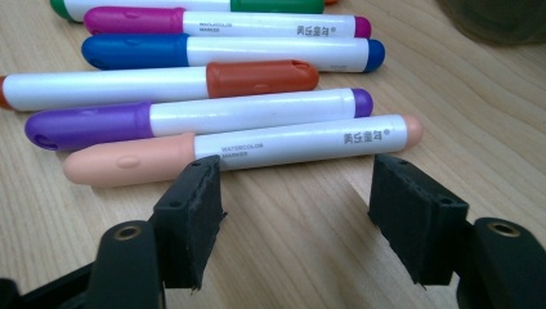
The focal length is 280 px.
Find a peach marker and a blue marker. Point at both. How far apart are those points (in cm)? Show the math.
Peach marker: at (238, 151), depth ~ 10.7 cm
Blue marker: at (232, 52), depth ~ 12.6 cm
Gap across the image ~ 4.5 cm
Depth gap = 12.6 - 10.7 = 1.9 cm
Distance = sqrt(gap across the image**2 + depth gap**2) = sqrt(4.5**2 + 1.9**2) = 4.9 cm
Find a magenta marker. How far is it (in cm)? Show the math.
Location: (225, 22)
Opposite edges: (84, 19), (358, 26)
Span in pixels = sqrt((358 - 84)**2 + (26 - 19)**2) = 274 px
Actual span ~ 13.1 cm
Depth = focal length * actual span / span in pixels = 280 * 13.1 / 274 = 13.4 cm
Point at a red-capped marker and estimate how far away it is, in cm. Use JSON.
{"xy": [160, 81], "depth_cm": 11.8}
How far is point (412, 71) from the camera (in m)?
0.139
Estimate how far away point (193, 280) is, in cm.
6.4
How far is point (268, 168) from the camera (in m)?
0.115
